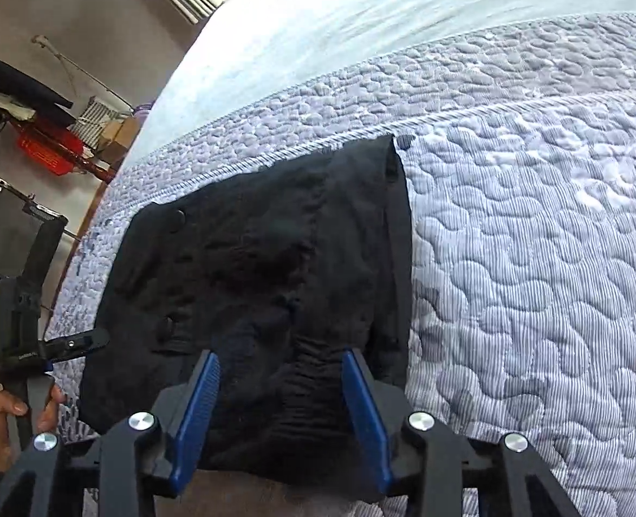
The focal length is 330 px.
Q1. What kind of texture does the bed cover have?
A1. Quilted, with wavy, curving stitching

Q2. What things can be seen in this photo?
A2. A folded black garment on a quilted bedspread, gripper jaws, part of a hand, and a red item among clutter in the background.

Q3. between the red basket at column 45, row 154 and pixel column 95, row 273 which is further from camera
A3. The red basket at column 45, row 154

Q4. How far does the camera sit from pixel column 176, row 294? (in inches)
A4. About 9 in

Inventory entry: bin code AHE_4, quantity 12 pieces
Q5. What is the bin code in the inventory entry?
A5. AHE_4

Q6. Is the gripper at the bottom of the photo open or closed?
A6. The gripper is open, with a gap between its two jaws.

